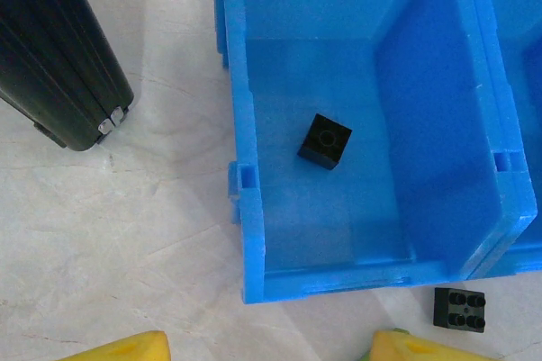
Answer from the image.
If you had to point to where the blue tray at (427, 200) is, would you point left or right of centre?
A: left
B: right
B

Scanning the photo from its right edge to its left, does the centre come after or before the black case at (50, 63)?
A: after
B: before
B

